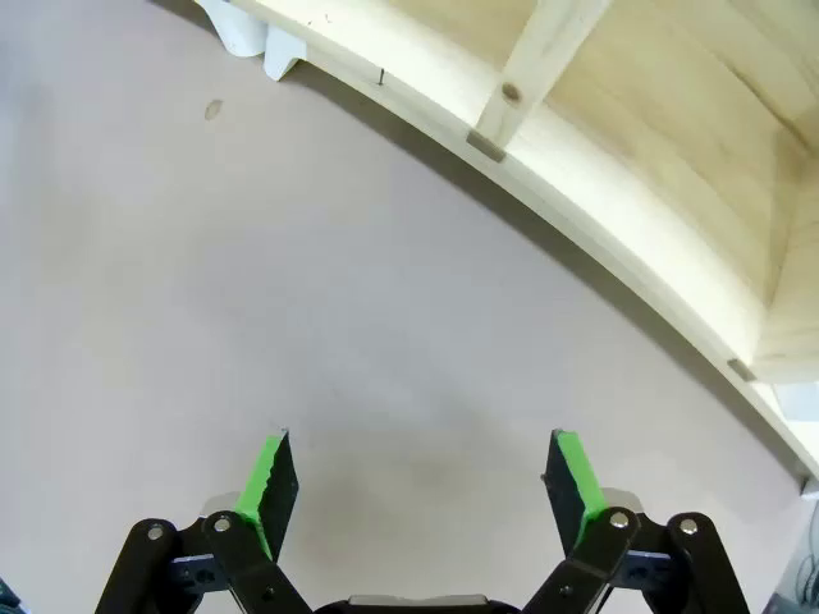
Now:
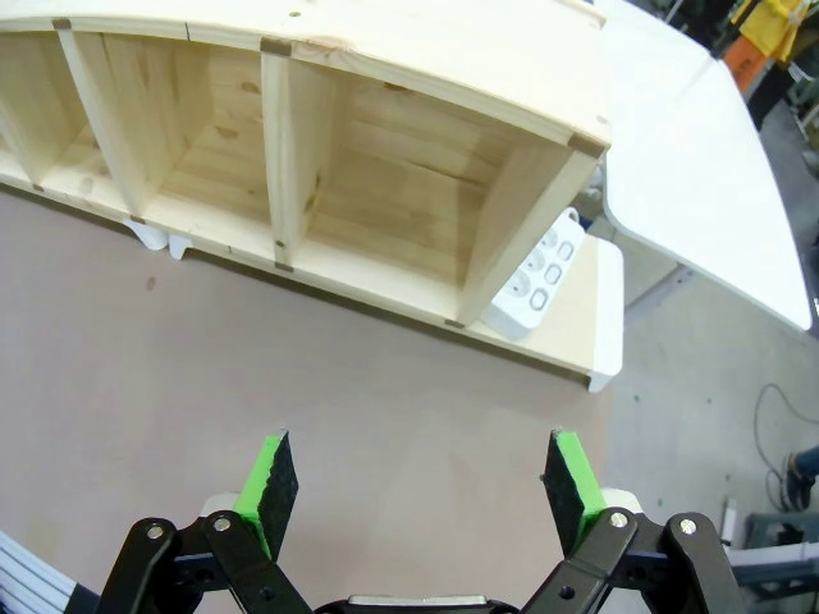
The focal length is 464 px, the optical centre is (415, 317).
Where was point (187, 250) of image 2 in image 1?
[295, 63]
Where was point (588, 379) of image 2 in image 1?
[807, 479]
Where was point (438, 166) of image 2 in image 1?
[761, 88]
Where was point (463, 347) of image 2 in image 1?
[706, 390]
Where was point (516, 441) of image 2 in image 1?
hidden
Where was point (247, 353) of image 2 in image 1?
[353, 289]
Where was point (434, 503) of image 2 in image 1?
out of view
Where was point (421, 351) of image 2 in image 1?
[651, 378]
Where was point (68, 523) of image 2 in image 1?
out of view
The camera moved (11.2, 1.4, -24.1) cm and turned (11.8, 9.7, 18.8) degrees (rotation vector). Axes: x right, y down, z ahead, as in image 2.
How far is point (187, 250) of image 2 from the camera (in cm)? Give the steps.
In image 1: (295, 63)
Lens distortion: too large to triangulate
Depth ≈ 51.2 cm
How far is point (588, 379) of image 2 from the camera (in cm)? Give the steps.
In image 1: (807, 479)
Lens distortion: too large to triangulate
Depth ≈ 55.7 cm
